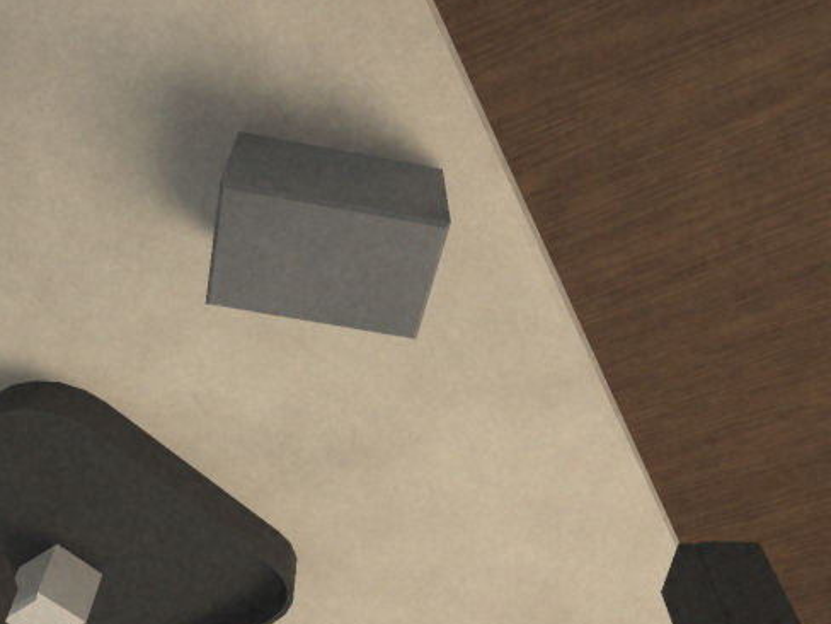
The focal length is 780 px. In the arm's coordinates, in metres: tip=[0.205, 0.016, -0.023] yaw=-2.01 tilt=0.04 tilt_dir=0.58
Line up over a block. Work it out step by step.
Block: pixel (327, 236)
Going straight down, the gripper lands at: (353, 296)
Offset right in the image ≈ -0.006 m
Offset up in the image ≈ 0.015 m
Image right, in the arm's axes = (cos(yaw), sin(yaw)) = (cos(-2.01), sin(-2.01)) = (-0.425, -0.905)
Image up, in the arm's axes = (-sin(yaw), cos(yaw)) = (0.905, -0.425)
Move = offset right × image right + offset up × image up = -0.006 × (-0.425, -0.905) + 0.015 × (0.905, -0.425) = (0.016, -0.001) m
New position = tip + move = (0.205, 0.016) + (0.016, -0.001) = (0.221, 0.015) m
Distance to move = √(0.016² + (-0.001)²) = 0.016 m
Lined up to begin with (within 0.02 m)? 0.016 < 0.02, so yes
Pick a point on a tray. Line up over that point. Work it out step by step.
Tray: pixel (101, 519)
Going straight down, the gripper lands at: (353, 296)
Offset right in the image ≈ -0.076 m
Offset up in the image ≈ -0.103 m
Image right, in the arm's axes = (cos(yaw), sin(yaw)) = (cos(-2.01), sin(-2.01)) = (-0.425, -0.905)
Image up, in the arm's axes = (-sin(yaw), cos(yaw)) = (0.905, -0.425)
Move = offset right × image right + offset up × image up = -0.076 × (-0.425, -0.905) + (-0.103) × (0.905, -0.425) = (-0.061, 0.113) m
New position = tip + move = (0.205, 0.016) + (-0.061, 0.113) = (0.144, 0.129) m
Distance to move = √((-0.061)² + 0.113²) = 0.128 m
Lined up to begin with (within 0.02 m)? 0.128 ≥ 0.02, so no
